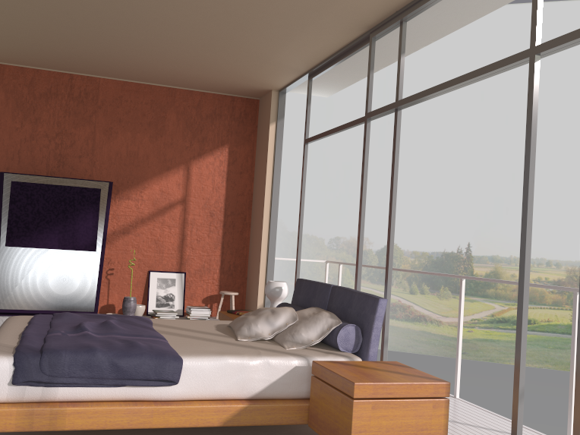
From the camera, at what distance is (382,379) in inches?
140

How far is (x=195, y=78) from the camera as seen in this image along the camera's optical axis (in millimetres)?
8051

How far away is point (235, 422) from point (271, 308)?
118 cm

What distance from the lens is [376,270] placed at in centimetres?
2500

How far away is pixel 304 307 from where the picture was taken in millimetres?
5595

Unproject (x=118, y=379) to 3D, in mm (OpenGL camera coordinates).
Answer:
(-946, -894, -3733)

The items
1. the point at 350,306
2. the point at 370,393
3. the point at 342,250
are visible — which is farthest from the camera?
the point at 342,250

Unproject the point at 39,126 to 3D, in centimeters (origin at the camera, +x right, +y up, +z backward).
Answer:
(-297, 108, -805)

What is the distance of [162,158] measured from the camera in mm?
8499

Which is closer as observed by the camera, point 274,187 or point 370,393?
point 370,393

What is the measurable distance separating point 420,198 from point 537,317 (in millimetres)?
5791

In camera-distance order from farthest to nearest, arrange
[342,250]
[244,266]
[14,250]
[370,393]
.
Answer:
[342,250] → [244,266] → [14,250] → [370,393]

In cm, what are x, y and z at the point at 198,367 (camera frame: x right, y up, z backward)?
(-53, -86, -390)

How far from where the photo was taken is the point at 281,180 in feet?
87.3

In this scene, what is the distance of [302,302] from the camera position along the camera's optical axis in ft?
18.5

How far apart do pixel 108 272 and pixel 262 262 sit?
6.15 feet

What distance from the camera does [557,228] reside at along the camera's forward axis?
74.7 ft

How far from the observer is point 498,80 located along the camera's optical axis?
78.1ft

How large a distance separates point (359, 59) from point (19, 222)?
414cm

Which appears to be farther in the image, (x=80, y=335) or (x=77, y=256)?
(x=77, y=256)

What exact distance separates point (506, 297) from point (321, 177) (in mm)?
8147

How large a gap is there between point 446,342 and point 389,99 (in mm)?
9162
